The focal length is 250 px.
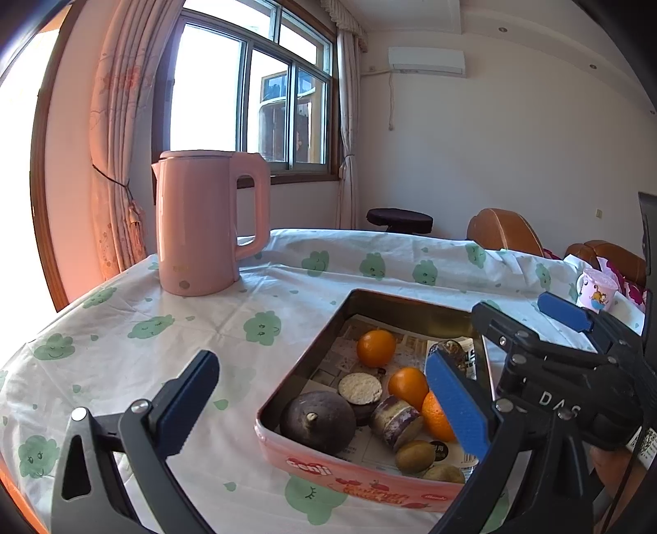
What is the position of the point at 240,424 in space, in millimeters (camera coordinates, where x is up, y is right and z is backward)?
(-111, -63, -164)

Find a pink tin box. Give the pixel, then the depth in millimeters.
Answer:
(361, 485), 104 millimeters

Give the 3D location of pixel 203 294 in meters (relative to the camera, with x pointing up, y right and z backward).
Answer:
(-0.020, -0.177, -0.345)

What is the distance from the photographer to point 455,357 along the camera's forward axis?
20.5 cm

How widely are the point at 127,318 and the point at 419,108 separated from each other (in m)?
2.720

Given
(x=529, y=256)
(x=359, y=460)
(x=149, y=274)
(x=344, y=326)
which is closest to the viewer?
(x=359, y=460)

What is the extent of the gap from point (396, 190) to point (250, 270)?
229.9 centimetres

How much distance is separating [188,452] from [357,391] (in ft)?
0.446

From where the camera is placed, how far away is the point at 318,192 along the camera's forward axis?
79.48 inches

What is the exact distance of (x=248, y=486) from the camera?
118mm

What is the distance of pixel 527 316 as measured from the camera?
303 millimetres

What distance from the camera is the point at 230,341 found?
0.255 m

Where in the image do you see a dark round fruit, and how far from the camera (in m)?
(318,423), 0.127 m

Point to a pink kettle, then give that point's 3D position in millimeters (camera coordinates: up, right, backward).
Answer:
(205, 222), at (83, -165, -324)

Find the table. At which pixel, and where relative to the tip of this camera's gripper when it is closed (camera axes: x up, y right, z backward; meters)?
(123, 337), offset (-0.035, -0.245, -0.104)

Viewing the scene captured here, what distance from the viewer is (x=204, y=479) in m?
0.116

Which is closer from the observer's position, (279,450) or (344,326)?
(279,450)

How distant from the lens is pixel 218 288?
1.187 ft

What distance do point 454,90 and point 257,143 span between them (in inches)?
78.48

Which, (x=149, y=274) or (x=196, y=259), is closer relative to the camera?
(x=196, y=259)

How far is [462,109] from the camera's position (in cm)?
172.5
